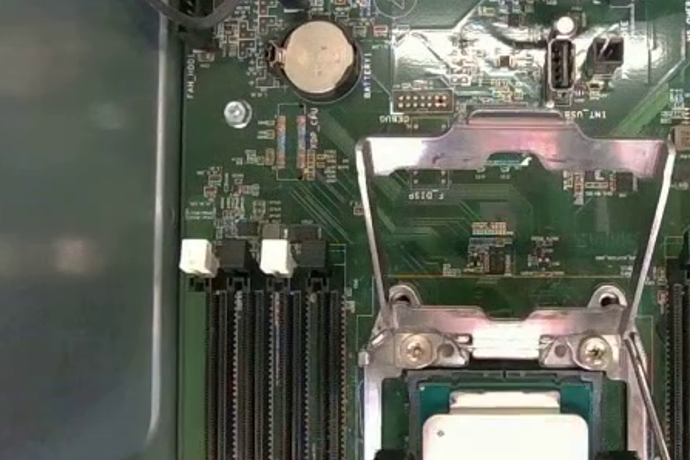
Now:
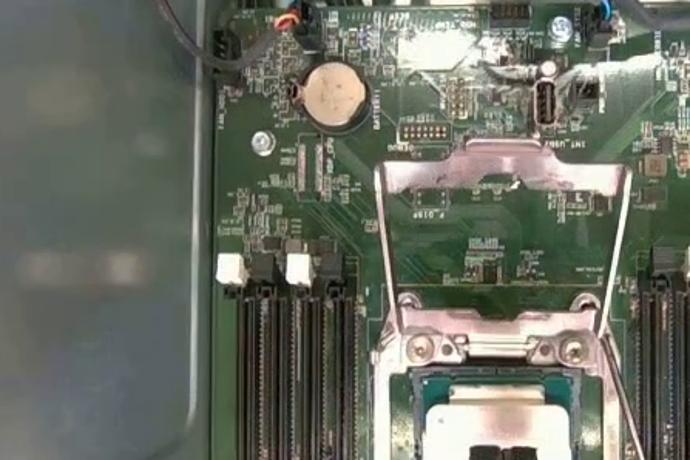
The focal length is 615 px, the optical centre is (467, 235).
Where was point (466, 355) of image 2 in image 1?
[470, 357]
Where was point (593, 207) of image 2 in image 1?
[615, 187]
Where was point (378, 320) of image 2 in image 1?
[369, 316]
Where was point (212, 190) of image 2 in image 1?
[179, 168]
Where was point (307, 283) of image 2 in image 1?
[286, 273]
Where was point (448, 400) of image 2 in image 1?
[449, 409]
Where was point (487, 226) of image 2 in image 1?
[493, 208]
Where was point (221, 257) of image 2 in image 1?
[186, 243]
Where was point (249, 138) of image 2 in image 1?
[221, 108]
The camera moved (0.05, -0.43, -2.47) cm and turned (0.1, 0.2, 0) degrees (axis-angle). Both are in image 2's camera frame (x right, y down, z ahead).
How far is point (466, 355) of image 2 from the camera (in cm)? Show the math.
Same point in image 1: (470, 357)
Lens distortion: small
With the camera's turn undone = (470, 357) rotated by (-0.1, -0.2, 0) degrees = (468, 358)
Parallax in y = 358 − 355 = 3 px, too small to triangulate
Depth by eye ≈ 18.5 cm
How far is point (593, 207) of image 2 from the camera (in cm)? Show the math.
Same point in image 1: (615, 187)
Lens distortion: small
With the camera's turn undone = (615, 187) rotated by (-0.1, -0.2, 0) degrees = (613, 188)
Parallax in x = 613 − 593 = 20 px
Pixels from centre = 613 − 467 = 146 px
Depth = (focal length × move right − pixels from centre × move ahead) ÷ parallax = (615 × 0.05 − 146 × (-2.47)) ÷ 20 = (30.75 − (-360.62)) ÷ 20 = 391.37 ÷ 20 = 19.6 cm
